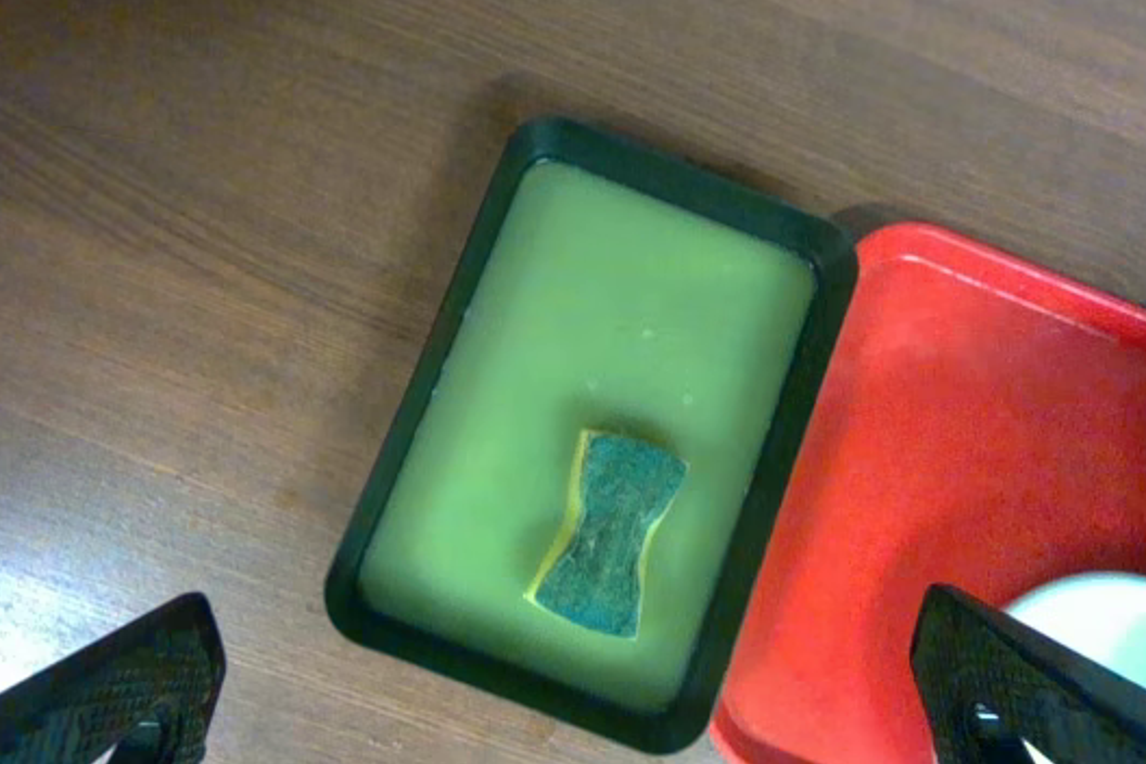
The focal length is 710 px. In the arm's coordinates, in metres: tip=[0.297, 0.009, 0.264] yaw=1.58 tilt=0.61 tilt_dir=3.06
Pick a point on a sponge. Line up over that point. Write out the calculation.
Sponge: pixel (626, 474)
Where the gripper would land: (536, 523)
Offset right in the image ≈ 0.044 m
Offset up in the image ≈ 0.026 m
Image right, in the arm's axes = (cos(yaw), sin(yaw)) = (cos(1.58), sin(1.58)) = (-0.009, 1.000)
Image up, in the arm's axes = (-sin(yaw), cos(yaw)) = (-1.000, -0.009)
Move = offset right · image right + offset up · image up = 0.044 · (-0.009, 1.000) + 0.026 · (-1.000, -0.009) = (-0.026, 0.044) m
New position = tip + move = (0.297, 0.009) + (-0.026, 0.044) = (0.271, 0.053) m
Length of the move = √((-0.026)² + 0.044²) = 0.051 m
Lined up already (within 0.02 m)? 0.051 ≥ 0.02, so no
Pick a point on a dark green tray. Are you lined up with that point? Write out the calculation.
Dark green tray: pixel (660, 174)
Where the gripper would land: (536, 523)
Offset right in the image ≈ 0.062 m
Offset up in the image ≈ 0.181 m
Image right, in the arm's axes = (cos(yaw), sin(yaw)) = (cos(1.58), sin(1.58)) = (-0.009, 1.000)
Image up, in the arm's axes = (-sin(yaw), cos(yaw)) = (-1.000, -0.009)
Move = offset right · image right + offset up · image up = 0.062 · (-0.009, 1.000) + 0.181 · (-1.000, -0.009) = (-0.182, 0.060) m
New position = tip + move = (0.297, 0.009) + (-0.182, 0.060) = (0.115, 0.069) m
Length of the move = √((-0.182)² + 0.060²) = 0.192 m
Lined up (within 0.02 m)? 0.192 ≥ 0.02, so no
